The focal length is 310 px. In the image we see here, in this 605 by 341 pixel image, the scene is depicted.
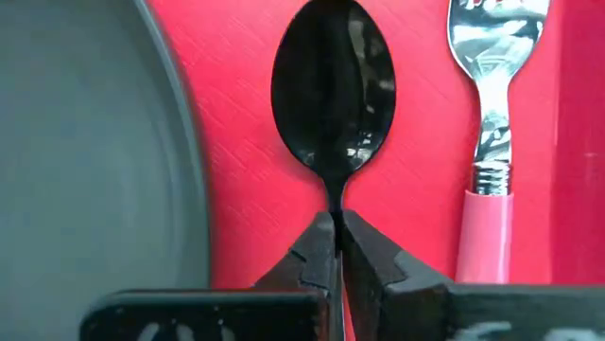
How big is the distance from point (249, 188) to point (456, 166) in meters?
0.078

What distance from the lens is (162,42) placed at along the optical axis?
118 mm

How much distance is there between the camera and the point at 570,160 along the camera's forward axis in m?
0.097

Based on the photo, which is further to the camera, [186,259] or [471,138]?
[186,259]

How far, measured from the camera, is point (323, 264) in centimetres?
6.6

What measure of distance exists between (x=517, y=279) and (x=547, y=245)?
0.051 ft

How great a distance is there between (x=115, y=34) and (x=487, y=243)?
0.523 ft

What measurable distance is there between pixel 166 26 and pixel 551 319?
0.141 m

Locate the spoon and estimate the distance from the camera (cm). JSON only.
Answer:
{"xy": [333, 86], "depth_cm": 10.3}

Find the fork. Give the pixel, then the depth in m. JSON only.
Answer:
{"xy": [487, 142], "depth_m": 0.101}

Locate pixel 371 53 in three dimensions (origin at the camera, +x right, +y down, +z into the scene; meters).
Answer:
(0.022, -0.039, 0.101)

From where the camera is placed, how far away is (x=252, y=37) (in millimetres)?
113

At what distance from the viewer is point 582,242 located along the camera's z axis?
0.327 ft

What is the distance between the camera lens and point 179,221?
128 millimetres

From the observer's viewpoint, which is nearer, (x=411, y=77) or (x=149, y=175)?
(x=411, y=77)

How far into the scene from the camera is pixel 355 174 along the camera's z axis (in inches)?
4.47

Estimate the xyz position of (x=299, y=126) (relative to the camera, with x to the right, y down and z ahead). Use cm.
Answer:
(-0.2, -1.6, 10.7)

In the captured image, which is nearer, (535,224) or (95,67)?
(535,224)

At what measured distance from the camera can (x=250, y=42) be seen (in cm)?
11.4
